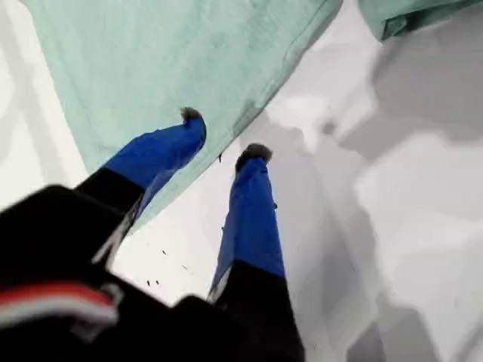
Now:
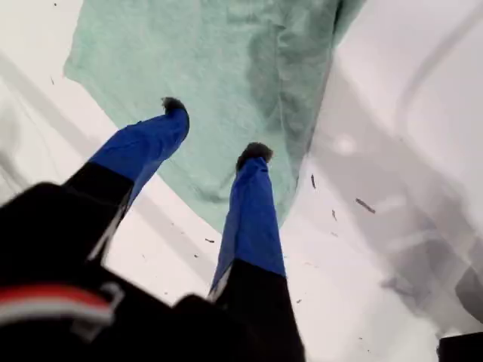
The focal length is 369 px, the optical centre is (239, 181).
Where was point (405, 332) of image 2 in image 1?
out of view
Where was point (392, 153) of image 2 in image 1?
[296, 160]
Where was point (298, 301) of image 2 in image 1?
hidden
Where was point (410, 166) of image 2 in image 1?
[313, 183]
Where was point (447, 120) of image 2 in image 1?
[371, 129]
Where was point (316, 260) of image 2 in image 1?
[180, 283]
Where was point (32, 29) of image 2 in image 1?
out of view
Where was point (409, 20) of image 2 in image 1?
out of view
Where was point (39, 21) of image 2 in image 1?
out of view
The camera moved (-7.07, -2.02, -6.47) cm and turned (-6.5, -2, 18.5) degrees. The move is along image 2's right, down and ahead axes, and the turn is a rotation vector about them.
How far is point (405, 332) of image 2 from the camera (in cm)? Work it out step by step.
Same point in image 1: out of view, so can't triangulate
Depth by eye ≈ 27.5 cm
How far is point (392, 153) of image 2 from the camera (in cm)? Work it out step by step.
Same point in image 1: (296, 160)
Lens distortion: small
Corrected for the turn = (296, 160) rotated by (6.5, 2, -18.5) degrees = (293, 98)
Parallax in x = 293 - 392 = -99 px
Pixels from centre = 293 - 239 = 54 px
Depth = (focal length * move right - pixels from centre * move ahead) / parallax = (369 * (-7.07) - 54 * (-6.47)) / (-99) = (-2608.83 - (-349.38)) / (-99) = -2259.45 / (-99) = 22.8 cm
